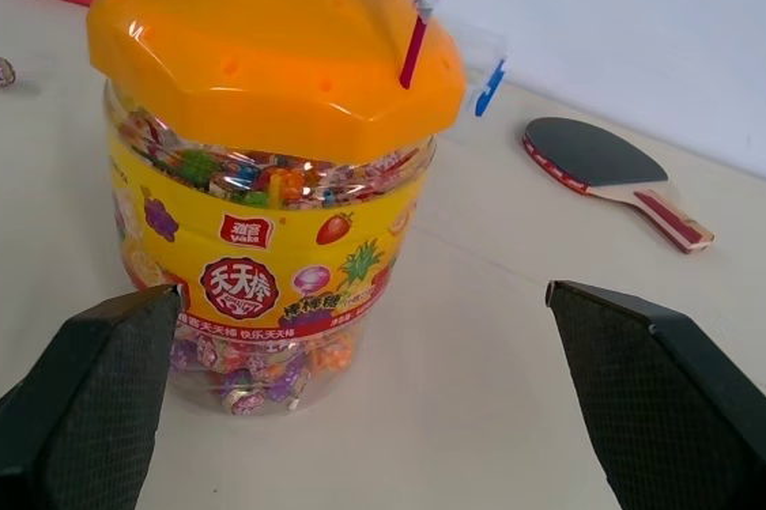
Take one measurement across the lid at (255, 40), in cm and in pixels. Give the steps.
Real size ~ 12.6 cm
Endpoints: (89, 16), (463, 71)
Size in the image = sqrt((463 - 89)**2 + (71 - 16)**2) = 378 px
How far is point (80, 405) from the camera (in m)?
0.062
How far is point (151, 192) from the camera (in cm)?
18.7
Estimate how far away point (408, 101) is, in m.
0.167
